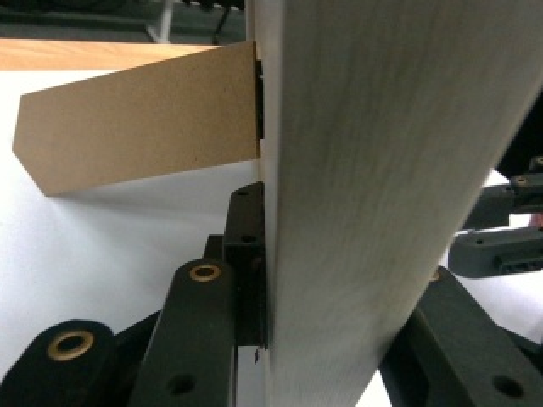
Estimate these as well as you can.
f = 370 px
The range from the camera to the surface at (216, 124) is 0.172 meters.
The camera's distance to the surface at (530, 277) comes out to 0.339 meters.
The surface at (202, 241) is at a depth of 0.241 meters.
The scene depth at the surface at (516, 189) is 0.212 meters.
